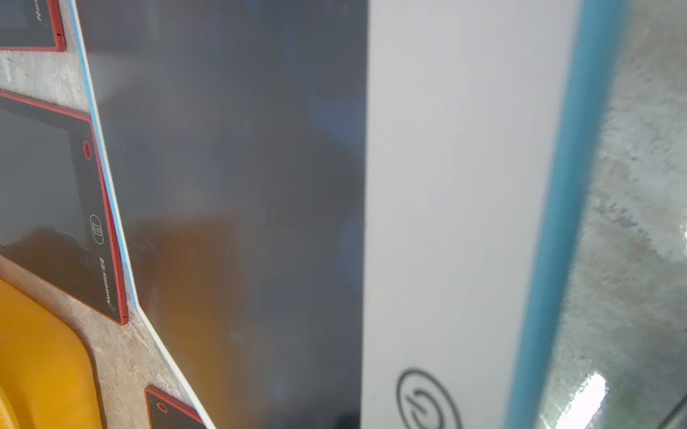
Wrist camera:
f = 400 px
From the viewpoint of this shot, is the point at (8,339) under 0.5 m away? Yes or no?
yes
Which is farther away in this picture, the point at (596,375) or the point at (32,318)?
point at (32,318)
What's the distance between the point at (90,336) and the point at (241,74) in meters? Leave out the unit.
0.387
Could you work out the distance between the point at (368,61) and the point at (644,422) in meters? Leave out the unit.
0.201
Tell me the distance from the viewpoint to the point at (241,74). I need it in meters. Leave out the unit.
0.085
